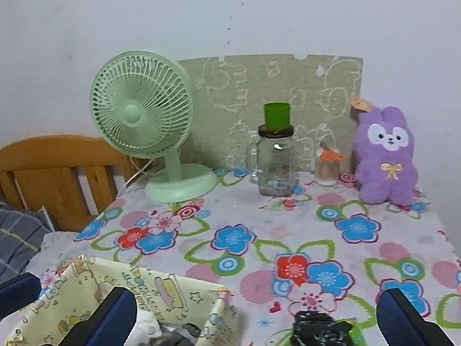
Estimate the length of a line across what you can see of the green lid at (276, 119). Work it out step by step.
Physical size ≈ 5.7 cm
Edges: (276, 102), (277, 131)
Size in pixels = √((277 − 276)² + (131 − 102)²) = 29 px
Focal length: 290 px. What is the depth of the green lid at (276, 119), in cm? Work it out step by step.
Depth = focal length × physical size / size in pixels = 290 × 5.7 / 29 = 57.0 cm
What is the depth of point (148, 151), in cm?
53.8
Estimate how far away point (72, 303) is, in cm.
28.5
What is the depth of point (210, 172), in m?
0.681
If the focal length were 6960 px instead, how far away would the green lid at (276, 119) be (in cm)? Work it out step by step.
Depth = focal length × physical size / size in pixels = 6960 × 5.7 / 29 = 1368.0 cm
